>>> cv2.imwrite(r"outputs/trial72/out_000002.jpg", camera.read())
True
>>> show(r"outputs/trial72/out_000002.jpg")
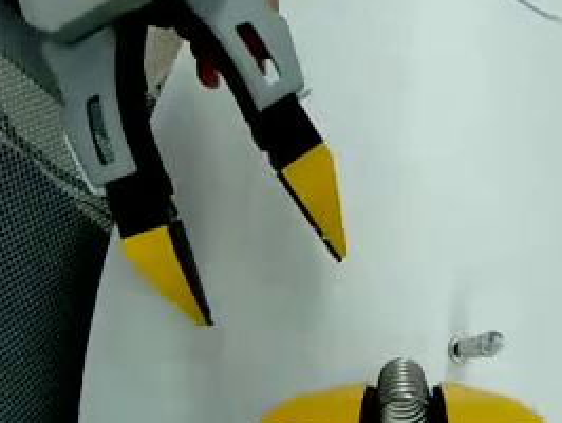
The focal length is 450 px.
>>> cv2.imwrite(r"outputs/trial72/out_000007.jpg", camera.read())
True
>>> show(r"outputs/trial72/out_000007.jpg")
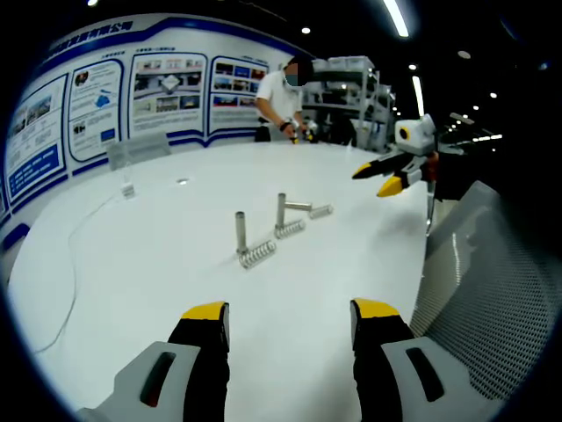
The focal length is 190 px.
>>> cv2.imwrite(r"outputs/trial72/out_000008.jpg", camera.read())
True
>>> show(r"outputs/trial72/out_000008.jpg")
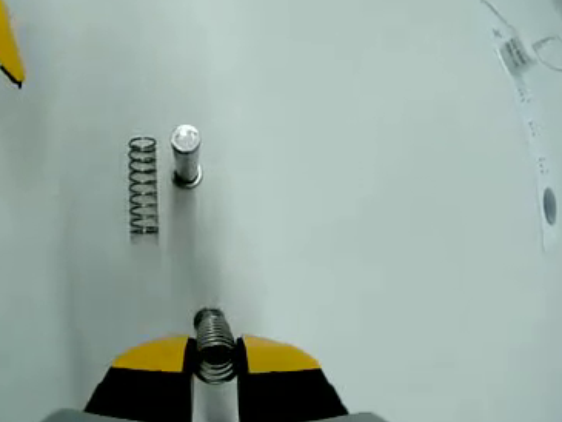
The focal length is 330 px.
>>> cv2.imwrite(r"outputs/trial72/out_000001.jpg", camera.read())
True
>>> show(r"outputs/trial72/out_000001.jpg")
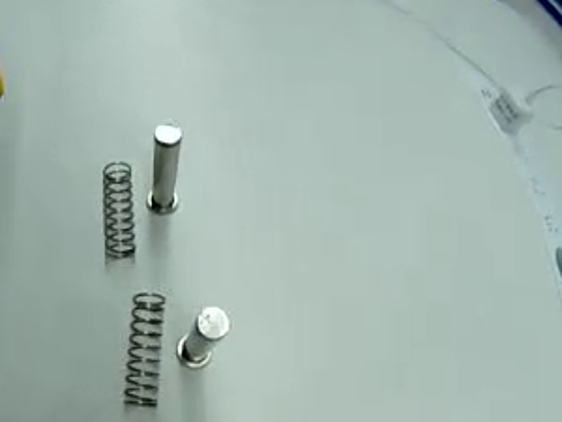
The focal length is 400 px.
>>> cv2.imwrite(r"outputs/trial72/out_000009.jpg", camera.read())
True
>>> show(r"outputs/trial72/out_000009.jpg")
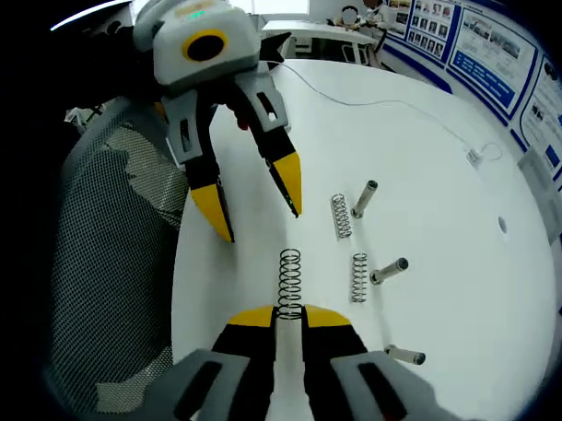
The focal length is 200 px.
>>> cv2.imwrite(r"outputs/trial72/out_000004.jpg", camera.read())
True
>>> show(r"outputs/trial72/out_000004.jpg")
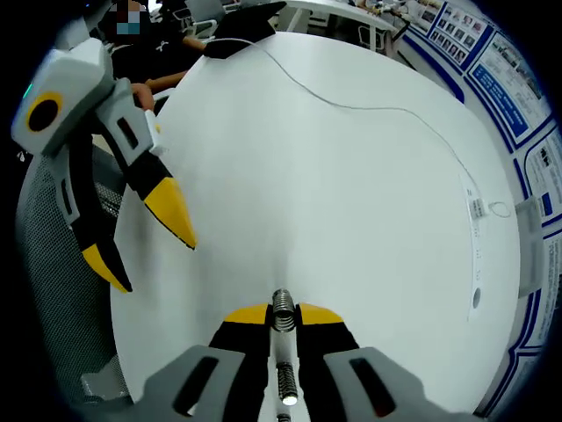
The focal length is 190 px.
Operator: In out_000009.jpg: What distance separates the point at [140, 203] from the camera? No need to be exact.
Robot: 222 millimetres
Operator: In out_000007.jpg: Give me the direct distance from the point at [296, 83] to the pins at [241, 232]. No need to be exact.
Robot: 1461 millimetres
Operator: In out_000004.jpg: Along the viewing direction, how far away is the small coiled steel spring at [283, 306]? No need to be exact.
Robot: 114 millimetres
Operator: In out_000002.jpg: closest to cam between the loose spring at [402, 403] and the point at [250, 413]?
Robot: the loose spring at [402, 403]
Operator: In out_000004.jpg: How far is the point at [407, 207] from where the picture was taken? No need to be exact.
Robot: 205 millimetres
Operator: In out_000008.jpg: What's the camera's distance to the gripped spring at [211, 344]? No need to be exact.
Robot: 113 millimetres
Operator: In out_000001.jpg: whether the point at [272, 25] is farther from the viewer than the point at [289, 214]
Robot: yes
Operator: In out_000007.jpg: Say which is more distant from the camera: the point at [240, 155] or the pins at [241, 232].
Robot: the point at [240, 155]
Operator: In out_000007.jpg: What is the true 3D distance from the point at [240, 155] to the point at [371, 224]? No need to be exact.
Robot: 663 millimetres
